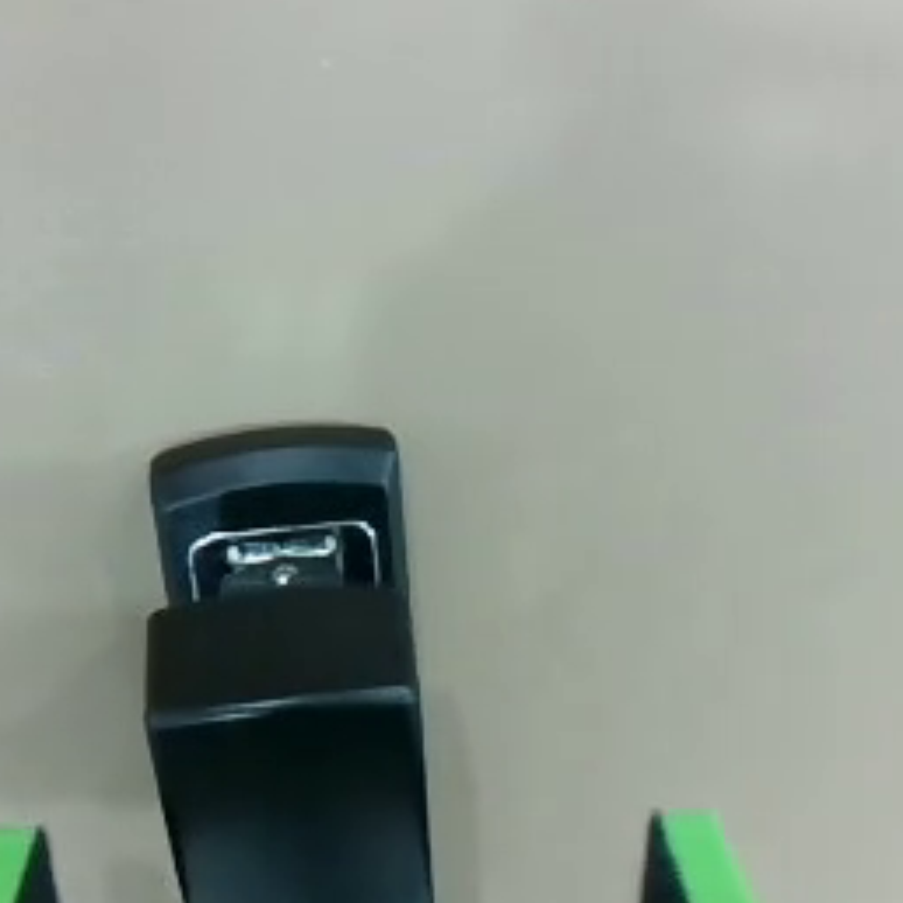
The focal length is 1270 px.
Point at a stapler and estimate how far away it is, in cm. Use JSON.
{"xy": [292, 866], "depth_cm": 12.9}
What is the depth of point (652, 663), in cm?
17.9
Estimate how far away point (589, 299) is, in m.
0.161
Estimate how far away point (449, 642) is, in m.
0.177
